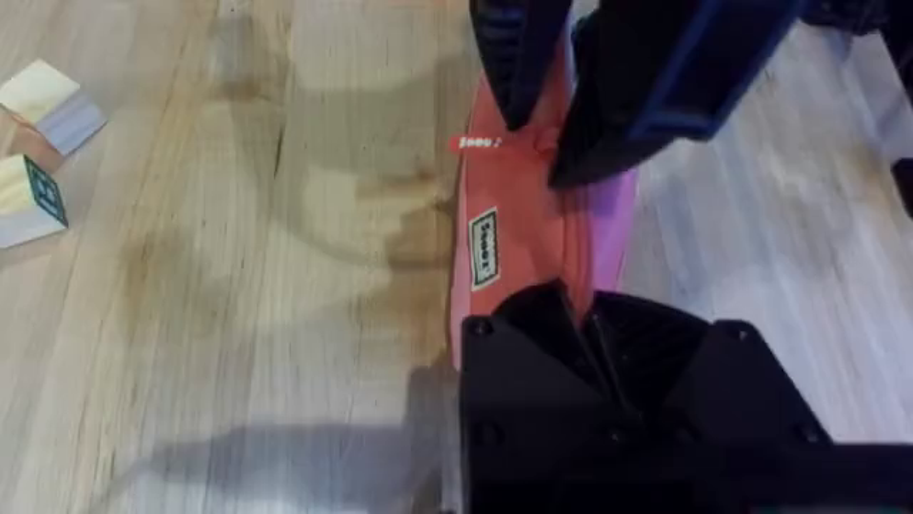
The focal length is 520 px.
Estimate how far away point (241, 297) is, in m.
0.265
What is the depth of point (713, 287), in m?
0.306
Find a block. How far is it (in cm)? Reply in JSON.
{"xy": [33, 214], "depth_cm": 24.4}
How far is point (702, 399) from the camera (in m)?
0.126
